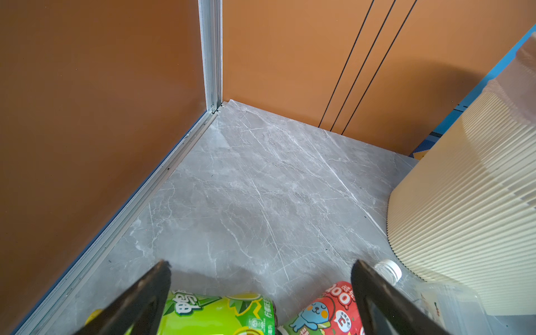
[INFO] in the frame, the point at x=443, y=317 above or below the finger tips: Below.
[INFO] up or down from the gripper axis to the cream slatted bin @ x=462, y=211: Down.
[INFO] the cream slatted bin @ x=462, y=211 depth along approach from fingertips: 5 inches.
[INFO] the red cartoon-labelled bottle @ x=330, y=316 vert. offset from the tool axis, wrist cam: 6 inches down.
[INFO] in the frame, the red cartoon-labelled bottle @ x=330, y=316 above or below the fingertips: Below.
